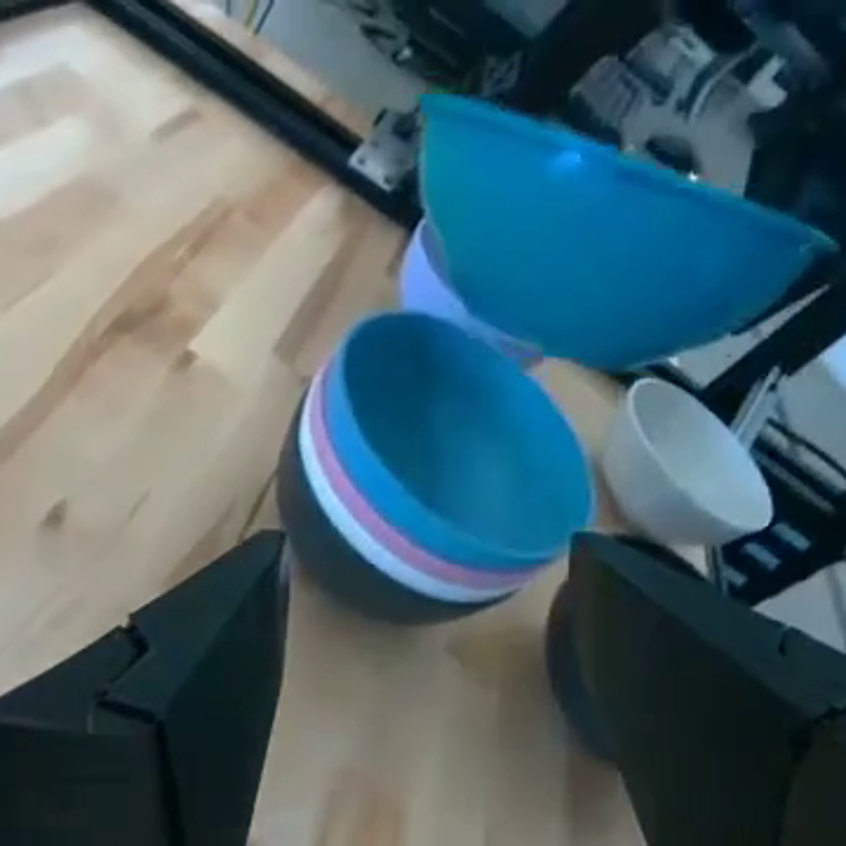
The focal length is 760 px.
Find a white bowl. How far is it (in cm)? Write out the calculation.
Position in the image: (649, 461)
Edges: (617, 413), (740, 536)
Size in the image = √((740 − 617)² + (536 − 413)²) = 174 px
True size ≈ 12.9 cm
Depth = focal length × true size ÷ size in the image = 760 × 12.9 ÷ 174 = 56.3 cm
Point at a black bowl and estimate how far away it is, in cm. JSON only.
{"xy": [346, 576], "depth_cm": 36.3}
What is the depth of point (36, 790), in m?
0.04
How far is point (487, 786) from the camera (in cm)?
39.3
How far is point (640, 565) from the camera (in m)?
0.09
